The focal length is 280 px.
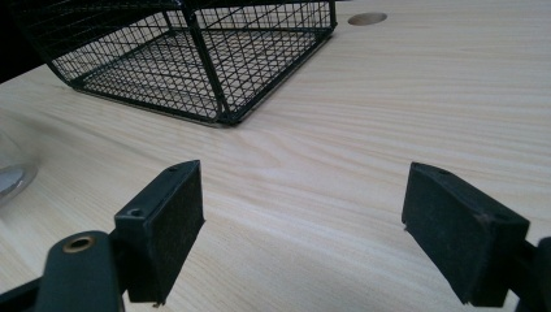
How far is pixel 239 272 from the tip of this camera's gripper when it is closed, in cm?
6.6

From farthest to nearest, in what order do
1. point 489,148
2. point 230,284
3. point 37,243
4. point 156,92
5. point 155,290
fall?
1. point 156,92
2. point 37,243
3. point 489,148
4. point 230,284
5. point 155,290

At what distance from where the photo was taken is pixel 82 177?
236 mm

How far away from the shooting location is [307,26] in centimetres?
37.5

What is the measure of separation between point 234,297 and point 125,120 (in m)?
0.237

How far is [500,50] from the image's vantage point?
23.8cm

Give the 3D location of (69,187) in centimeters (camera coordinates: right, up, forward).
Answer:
(-16.8, -2.6, 22.9)

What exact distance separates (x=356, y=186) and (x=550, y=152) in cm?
10.5

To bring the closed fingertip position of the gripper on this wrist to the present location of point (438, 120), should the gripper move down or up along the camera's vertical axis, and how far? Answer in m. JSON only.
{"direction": "up", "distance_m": 0.031}

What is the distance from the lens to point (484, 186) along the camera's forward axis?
5.80 inches

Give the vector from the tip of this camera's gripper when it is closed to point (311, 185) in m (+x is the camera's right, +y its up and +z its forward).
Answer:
(0.014, -0.012, 0.063)

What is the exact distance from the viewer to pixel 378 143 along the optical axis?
189 millimetres

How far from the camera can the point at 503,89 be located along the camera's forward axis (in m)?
0.201

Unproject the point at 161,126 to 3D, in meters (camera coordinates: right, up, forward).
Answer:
(-0.108, 0.028, 0.268)

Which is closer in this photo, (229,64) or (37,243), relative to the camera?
(37,243)

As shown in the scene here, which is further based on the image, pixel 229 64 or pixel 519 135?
pixel 229 64

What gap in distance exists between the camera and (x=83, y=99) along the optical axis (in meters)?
0.368

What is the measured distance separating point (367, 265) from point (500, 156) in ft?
0.338

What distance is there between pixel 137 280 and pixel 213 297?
3.18 inches

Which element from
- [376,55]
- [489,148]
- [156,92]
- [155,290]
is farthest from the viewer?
[156,92]

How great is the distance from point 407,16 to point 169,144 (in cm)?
31.0

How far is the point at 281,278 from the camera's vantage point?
13.6 cm

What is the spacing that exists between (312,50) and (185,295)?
0.880ft

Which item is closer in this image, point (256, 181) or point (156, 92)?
point (256, 181)

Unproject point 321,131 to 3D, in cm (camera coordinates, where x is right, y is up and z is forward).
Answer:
(3.5, 1.8, 21.0)

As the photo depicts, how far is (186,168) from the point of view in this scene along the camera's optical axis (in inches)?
3.47

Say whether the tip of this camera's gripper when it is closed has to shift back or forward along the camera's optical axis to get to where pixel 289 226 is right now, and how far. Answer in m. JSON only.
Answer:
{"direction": "forward", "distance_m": 0.044}
